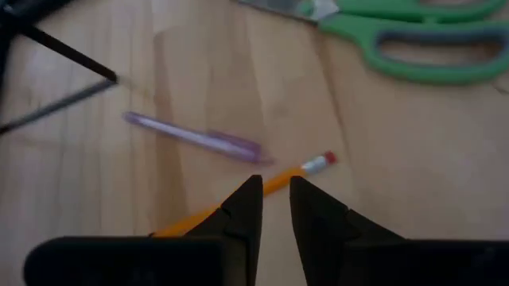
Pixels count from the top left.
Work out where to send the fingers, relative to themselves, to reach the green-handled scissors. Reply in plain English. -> Measured from the fingertips in the gripper frame, the green-handled scissors lies 57 mm to the right, 73 mm up and 71 mm forward.
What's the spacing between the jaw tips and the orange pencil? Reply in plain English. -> The orange pencil lies roughly 45 mm from the fingertips.
